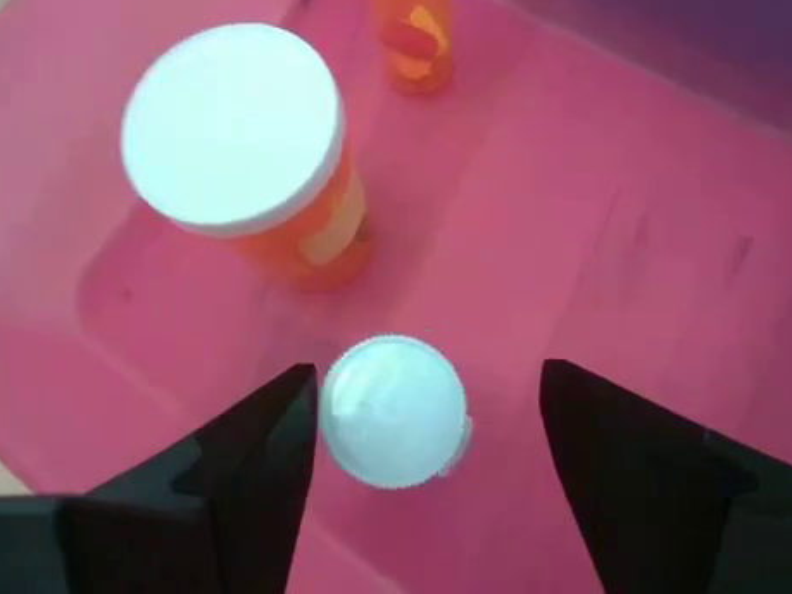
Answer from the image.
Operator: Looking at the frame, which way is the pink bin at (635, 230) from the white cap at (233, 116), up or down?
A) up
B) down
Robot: B
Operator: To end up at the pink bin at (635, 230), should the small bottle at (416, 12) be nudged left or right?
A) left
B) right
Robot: B
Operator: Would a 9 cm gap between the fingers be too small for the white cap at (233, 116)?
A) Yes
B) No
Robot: B
